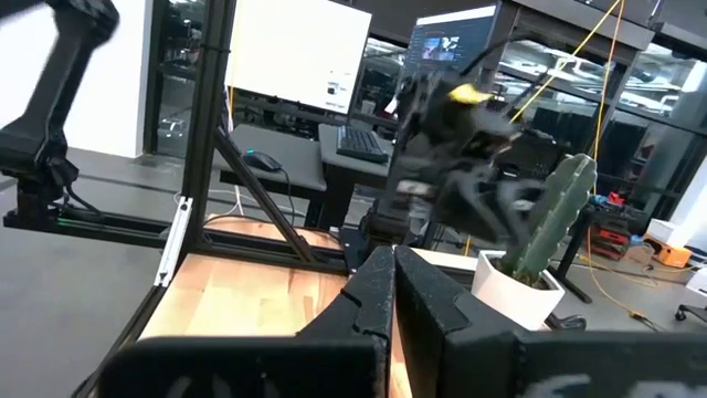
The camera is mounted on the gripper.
Range to point x=340, y=313? Answer in cm. Around 7 centimeters.
Find the depth of point x=503, y=295. Answer in cm. Somewhere near 59 centimeters.
Is point x=31, y=335 nearer than 90 centimeters to the camera or not? Nope
Does point x=298, y=49 appear deeper in the image than point x=426, y=362? Yep
depth check: point x=584, y=312 vs point x=577, y=28, which is farther Point x=577, y=28 is farther.
